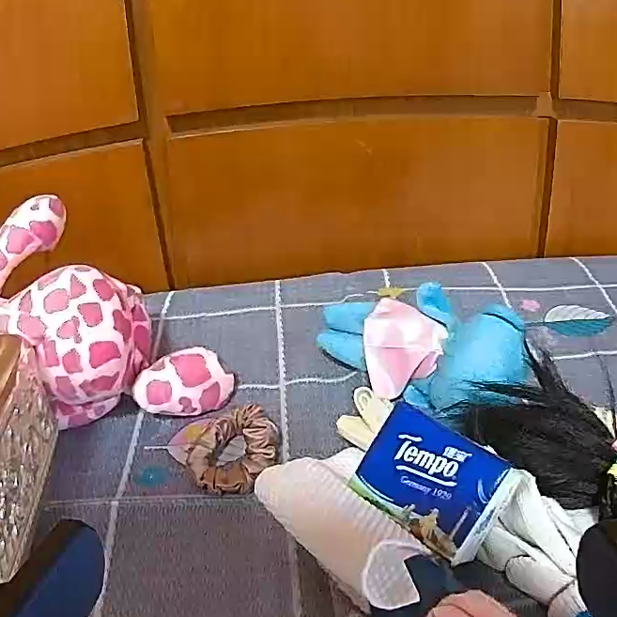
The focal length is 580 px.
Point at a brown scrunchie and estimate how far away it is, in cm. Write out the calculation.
Location: (232, 439)
Edges: (199, 486), (269, 417)
Apparent size = sqrt((269 - 199)^2 + (486 - 417)^2) = 98 px
Real size ≈ 6.2 cm
Depth = focal length * real size / apparent size = 580 * 6.2 / 98 = 36.7 cm
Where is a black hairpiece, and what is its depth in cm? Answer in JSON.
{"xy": [540, 439], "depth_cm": 30.2}
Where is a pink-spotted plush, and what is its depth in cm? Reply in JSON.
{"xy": [70, 326], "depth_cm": 32.5}
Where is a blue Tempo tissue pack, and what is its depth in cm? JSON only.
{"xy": [437, 481], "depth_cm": 27.2}
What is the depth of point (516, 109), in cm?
52.7
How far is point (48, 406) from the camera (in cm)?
32.7
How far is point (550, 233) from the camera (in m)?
0.60
